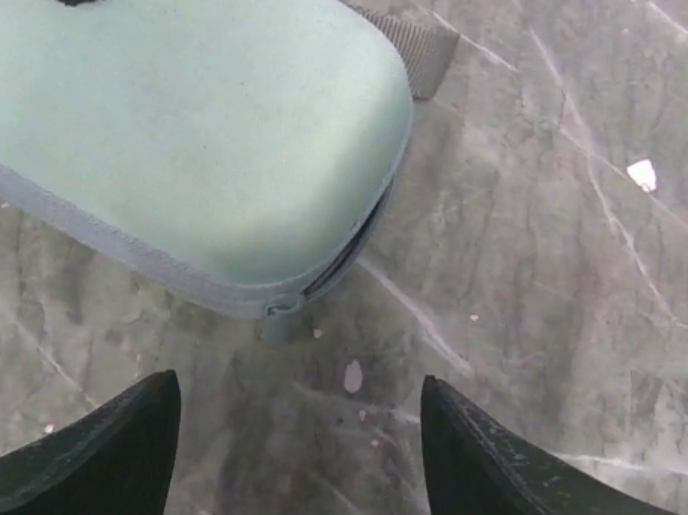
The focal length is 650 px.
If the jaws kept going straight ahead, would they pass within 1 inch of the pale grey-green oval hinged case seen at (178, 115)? nope
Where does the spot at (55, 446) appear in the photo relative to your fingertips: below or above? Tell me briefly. The spot at (55, 446) appears below the fingertips in the photo.
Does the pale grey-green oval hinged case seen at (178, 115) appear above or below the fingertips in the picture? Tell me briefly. In the picture, the pale grey-green oval hinged case seen at (178, 115) is above the fingertips.
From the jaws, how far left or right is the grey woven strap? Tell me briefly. It's 1.4 inches to the right.
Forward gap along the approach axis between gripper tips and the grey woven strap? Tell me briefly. I'd say 4.3 inches.
